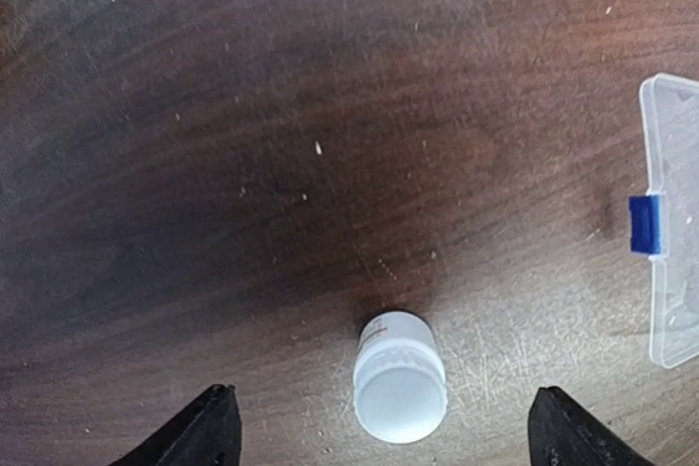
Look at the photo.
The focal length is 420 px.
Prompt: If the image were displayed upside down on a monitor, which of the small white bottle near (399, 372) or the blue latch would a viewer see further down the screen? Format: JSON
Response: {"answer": "the blue latch"}

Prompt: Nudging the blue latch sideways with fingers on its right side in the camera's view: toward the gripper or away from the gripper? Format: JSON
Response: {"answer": "toward the gripper"}

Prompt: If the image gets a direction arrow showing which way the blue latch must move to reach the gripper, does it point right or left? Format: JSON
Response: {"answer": "left"}

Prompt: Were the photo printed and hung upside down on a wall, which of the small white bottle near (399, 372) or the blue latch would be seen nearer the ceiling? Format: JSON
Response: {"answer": "the small white bottle"}

